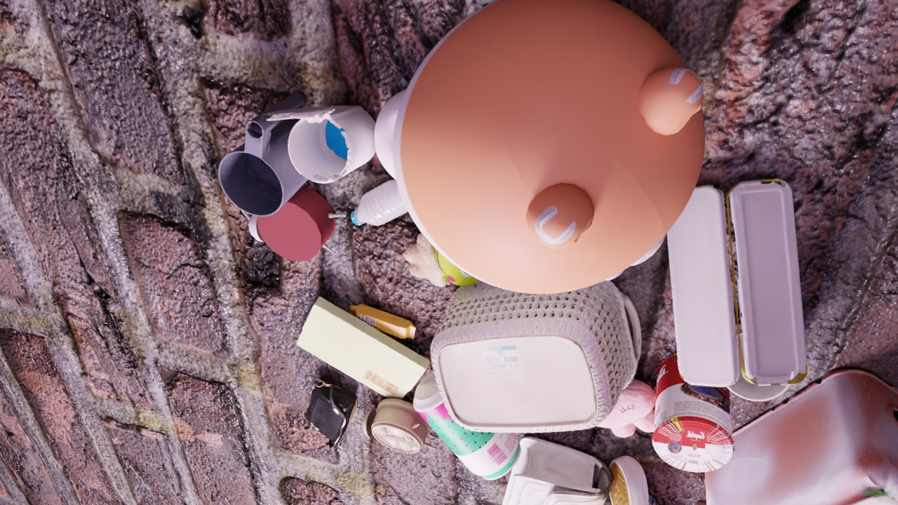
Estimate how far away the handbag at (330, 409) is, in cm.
104.4
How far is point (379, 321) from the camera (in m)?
0.91
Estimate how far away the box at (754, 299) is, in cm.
66.0
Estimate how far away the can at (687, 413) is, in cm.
77.3
